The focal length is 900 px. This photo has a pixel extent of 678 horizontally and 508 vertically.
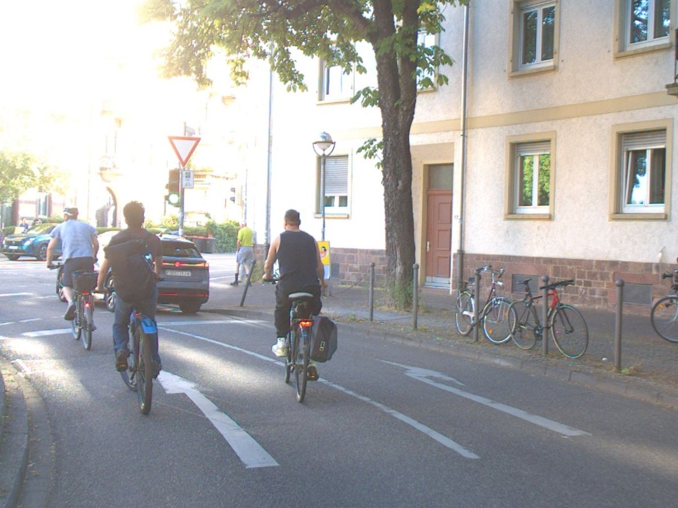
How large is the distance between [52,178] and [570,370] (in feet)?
141

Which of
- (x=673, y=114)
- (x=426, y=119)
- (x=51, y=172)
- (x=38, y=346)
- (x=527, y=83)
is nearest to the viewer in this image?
(x=38, y=346)

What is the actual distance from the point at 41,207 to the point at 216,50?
40.7 meters

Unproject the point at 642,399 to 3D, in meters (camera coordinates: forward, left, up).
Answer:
(9.24, -3.13, -1.43)

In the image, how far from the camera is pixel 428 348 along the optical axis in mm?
13486

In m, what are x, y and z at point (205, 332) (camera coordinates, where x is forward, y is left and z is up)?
(14.49, 2.12, -1.19)

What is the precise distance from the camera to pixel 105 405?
8.38 meters

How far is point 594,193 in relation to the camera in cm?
1808

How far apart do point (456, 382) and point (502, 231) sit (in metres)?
10.8

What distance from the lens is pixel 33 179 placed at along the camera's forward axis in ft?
155

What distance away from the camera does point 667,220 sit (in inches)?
652

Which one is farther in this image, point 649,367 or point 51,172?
point 51,172

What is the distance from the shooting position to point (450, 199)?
74.6 feet

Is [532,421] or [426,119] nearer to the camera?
[532,421]

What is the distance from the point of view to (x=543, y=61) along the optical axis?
1957 cm

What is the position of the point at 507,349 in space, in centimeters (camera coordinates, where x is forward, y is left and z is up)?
(1251, -234, -127)

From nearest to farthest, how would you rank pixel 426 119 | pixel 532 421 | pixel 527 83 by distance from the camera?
pixel 532 421 → pixel 527 83 → pixel 426 119

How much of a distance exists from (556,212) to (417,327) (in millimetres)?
5659

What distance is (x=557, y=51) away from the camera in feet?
62.3

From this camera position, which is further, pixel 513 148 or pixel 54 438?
pixel 513 148

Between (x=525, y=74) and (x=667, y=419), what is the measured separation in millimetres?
12846

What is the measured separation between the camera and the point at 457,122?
21.5 metres

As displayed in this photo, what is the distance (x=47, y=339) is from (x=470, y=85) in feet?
38.8
